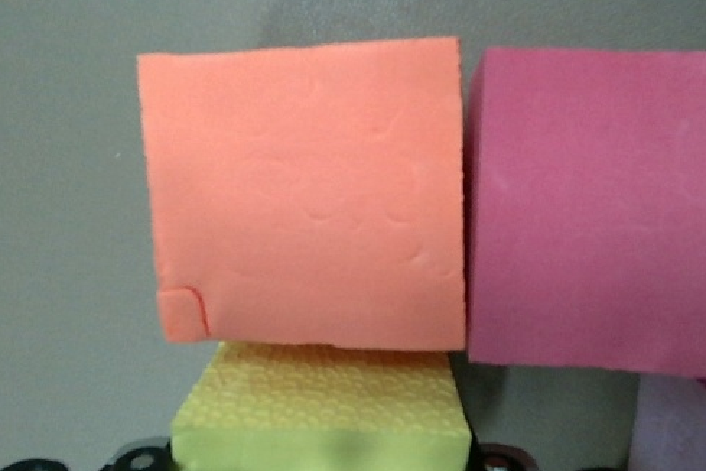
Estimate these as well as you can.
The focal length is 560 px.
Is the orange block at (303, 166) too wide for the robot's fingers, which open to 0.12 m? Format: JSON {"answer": false}
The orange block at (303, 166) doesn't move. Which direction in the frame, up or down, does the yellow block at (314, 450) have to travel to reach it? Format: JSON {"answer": "up"}
